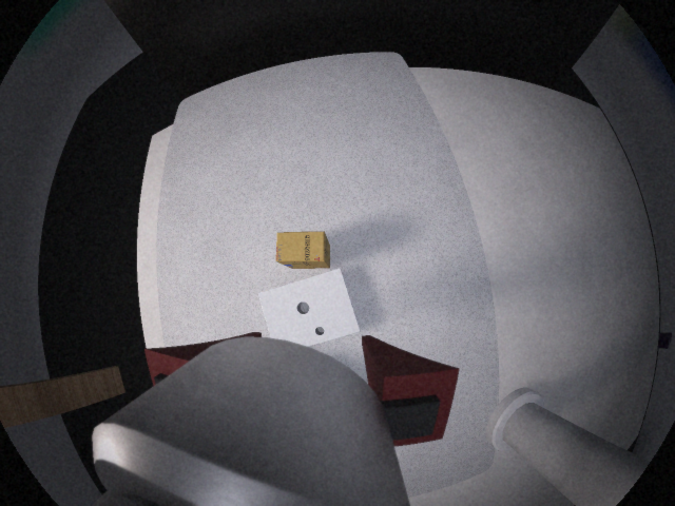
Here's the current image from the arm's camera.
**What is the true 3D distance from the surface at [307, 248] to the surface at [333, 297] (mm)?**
59 millimetres

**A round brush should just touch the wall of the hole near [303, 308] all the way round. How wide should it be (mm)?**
12 millimetres

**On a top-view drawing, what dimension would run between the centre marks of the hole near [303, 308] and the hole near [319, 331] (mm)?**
27 millimetres

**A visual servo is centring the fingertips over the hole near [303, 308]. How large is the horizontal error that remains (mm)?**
25 millimetres

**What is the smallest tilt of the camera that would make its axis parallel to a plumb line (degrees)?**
10°

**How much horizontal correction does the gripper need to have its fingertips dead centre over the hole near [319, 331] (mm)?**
2 millimetres

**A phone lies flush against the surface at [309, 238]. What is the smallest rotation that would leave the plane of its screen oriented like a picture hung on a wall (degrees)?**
90°

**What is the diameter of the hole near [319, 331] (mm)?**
8 millimetres

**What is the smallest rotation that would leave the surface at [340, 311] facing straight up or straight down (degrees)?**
0°

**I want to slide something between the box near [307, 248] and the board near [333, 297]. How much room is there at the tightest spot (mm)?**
4 millimetres

